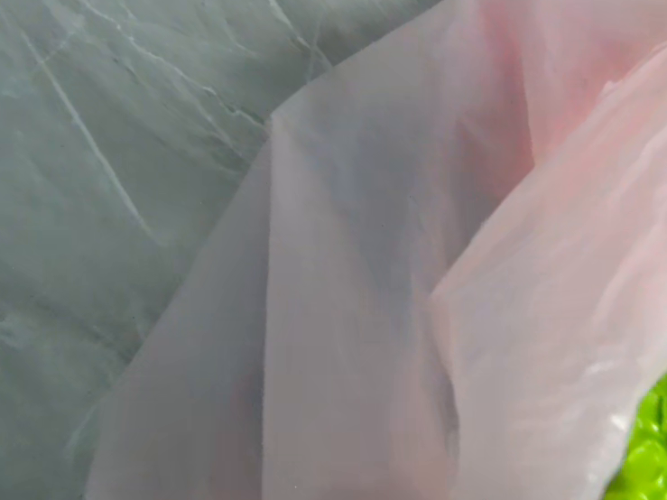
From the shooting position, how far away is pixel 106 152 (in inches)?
7.62

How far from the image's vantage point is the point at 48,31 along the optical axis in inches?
7.82

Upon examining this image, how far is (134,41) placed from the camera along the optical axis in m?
0.204

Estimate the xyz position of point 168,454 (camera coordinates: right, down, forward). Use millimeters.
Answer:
(-39, 48, 177)

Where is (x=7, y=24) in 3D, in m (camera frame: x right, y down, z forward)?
(-0.087, -0.060, 0.196)

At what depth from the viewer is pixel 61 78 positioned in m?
0.196

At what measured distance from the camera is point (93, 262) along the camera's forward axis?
185mm

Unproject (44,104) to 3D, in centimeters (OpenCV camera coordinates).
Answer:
(-7.6, -3.9, 19.3)

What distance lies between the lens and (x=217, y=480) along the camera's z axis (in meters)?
0.178

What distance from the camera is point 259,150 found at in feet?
0.669

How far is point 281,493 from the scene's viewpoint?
0.581 feet

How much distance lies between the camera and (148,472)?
0.175 meters
